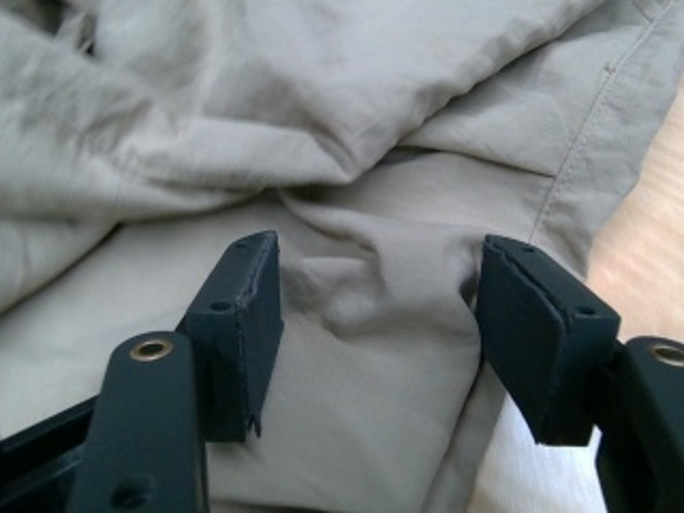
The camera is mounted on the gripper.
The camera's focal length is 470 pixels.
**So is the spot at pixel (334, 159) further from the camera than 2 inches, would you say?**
yes

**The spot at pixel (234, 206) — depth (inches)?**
about 4.5 inches

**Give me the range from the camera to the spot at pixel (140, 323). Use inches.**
about 3.9 inches

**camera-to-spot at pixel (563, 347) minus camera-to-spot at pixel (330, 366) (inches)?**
about -1.0 inches

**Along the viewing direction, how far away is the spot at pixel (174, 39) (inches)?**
about 5.2 inches

